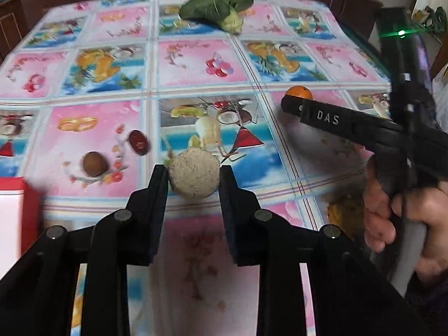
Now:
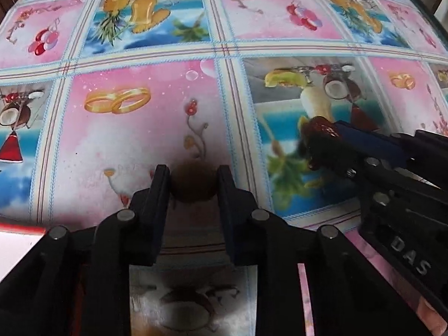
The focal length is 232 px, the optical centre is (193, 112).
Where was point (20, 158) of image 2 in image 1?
[12, 155]
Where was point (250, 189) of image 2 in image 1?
[147, 177]
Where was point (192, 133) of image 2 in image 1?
[118, 144]
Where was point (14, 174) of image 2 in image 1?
[7, 164]
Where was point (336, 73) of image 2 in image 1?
[231, 106]
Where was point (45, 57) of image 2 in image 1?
[34, 94]
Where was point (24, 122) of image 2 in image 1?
[17, 134]
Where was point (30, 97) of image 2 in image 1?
[22, 118]
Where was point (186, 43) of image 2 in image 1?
[125, 89]
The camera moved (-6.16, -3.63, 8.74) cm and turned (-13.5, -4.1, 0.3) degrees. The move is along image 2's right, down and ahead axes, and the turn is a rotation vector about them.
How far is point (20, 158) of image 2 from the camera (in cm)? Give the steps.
Same point in image 1: (12, 155)
Lens distortion: too large to triangulate
Estimated depth ≈ 14.2 cm
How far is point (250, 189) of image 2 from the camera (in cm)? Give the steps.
Same point in image 1: (147, 177)
Lens distortion: too large to triangulate
Estimated depth ≈ 13.2 cm
